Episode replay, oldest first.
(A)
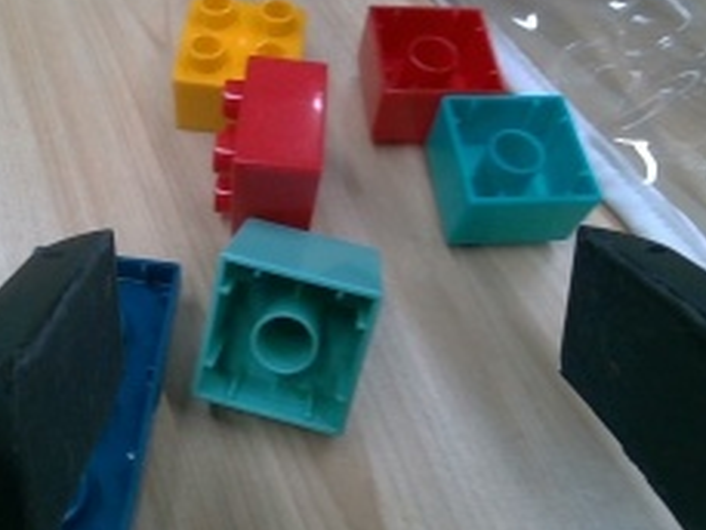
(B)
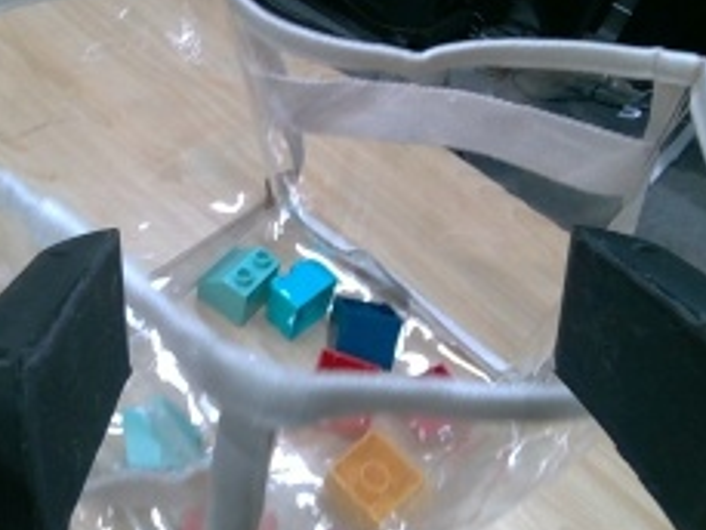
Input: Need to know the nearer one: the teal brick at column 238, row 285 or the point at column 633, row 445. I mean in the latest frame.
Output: The point at column 633, row 445.
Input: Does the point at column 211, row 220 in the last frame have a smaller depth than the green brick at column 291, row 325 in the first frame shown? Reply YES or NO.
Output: NO.
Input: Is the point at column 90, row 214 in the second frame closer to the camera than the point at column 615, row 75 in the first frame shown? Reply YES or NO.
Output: NO.
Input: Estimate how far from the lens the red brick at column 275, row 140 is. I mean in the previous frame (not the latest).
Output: 14.1 cm.
